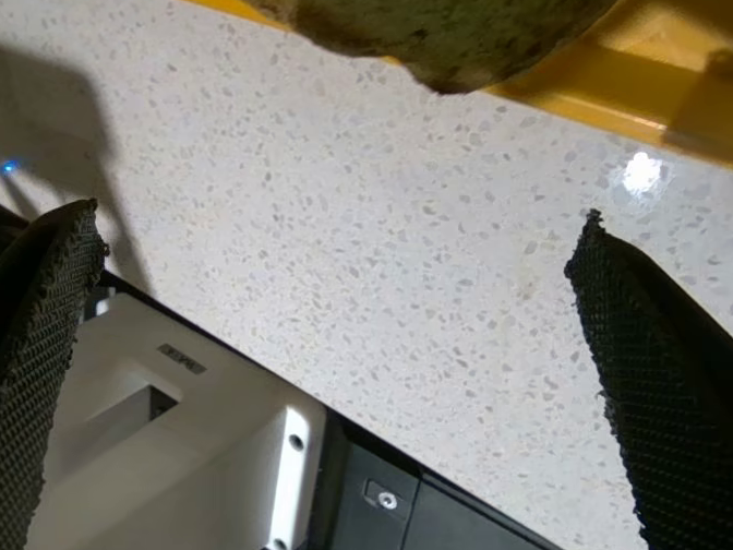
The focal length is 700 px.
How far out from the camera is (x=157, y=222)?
29.3cm

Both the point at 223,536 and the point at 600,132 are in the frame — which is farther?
the point at 223,536

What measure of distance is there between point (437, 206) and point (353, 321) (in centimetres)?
7.1

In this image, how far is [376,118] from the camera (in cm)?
19.6

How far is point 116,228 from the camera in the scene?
1.041ft

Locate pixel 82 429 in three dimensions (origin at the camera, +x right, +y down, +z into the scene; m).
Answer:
(-0.169, 0.092, 0.400)

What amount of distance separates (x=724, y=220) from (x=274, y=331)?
0.180 meters

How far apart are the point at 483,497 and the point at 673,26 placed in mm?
195

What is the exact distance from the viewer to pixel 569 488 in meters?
0.251

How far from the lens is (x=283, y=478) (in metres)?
0.444

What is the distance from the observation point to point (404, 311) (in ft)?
0.791

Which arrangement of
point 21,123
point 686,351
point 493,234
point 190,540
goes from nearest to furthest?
1. point 686,351
2. point 493,234
3. point 21,123
4. point 190,540

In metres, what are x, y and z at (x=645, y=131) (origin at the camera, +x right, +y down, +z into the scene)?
(0.054, -0.028, 0.148)

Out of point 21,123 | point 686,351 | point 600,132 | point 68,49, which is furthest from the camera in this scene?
point 21,123

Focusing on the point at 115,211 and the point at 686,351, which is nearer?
the point at 686,351

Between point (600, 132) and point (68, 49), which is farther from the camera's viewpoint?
point (68, 49)

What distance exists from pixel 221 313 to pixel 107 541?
13.2cm

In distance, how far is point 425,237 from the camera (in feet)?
0.702

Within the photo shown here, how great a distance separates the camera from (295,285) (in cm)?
26.7

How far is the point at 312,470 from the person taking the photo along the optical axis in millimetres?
437

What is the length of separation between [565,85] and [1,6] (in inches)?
8.61

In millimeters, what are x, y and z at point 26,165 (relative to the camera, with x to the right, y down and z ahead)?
(-168, -54, 329)

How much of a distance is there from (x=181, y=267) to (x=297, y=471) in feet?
0.610
